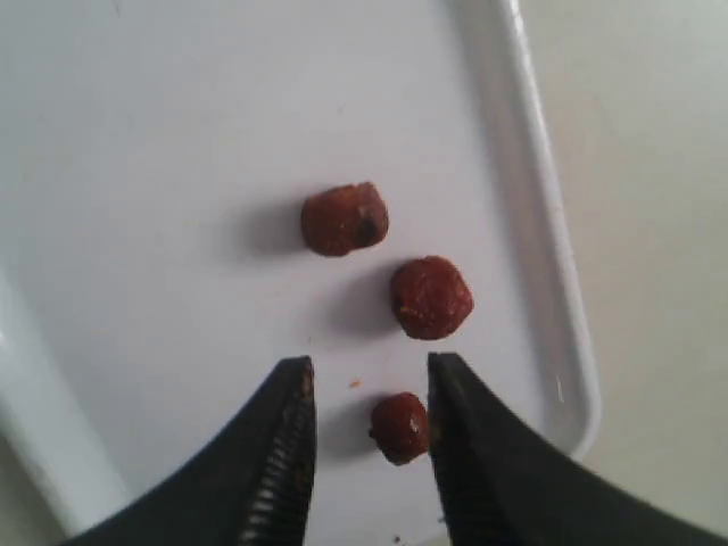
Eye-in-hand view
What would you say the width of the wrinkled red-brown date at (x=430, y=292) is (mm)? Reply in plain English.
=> In reality, the wrinkled red-brown date at (x=430, y=292) is 25 mm wide.
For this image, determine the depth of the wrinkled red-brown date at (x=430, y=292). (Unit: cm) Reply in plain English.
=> The distance between the lens and the wrinkled red-brown date at (x=430, y=292) is 18 cm.
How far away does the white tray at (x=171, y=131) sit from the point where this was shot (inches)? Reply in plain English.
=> Looking through the camera, the white tray at (x=171, y=131) is about 7 in away.
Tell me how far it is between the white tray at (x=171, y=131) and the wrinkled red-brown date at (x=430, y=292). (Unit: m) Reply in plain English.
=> The wrinkled red-brown date at (x=430, y=292) lies at a distance from the white tray at (x=171, y=131) of about 0.09 m.
